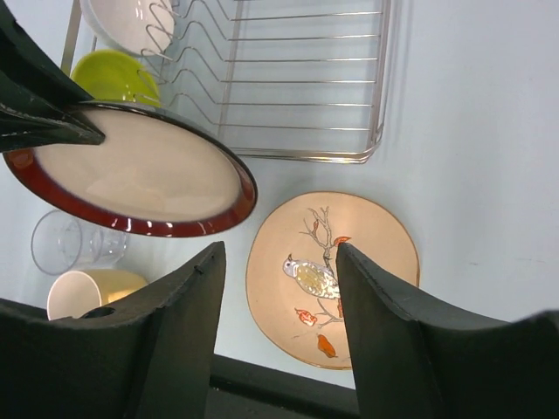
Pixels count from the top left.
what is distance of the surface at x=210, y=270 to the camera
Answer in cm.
12.2 cm
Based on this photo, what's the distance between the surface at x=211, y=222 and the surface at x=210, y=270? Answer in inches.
9.0 in
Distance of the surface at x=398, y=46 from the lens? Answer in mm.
421 mm
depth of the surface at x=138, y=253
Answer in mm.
496 mm
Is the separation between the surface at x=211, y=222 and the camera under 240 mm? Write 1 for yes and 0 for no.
0
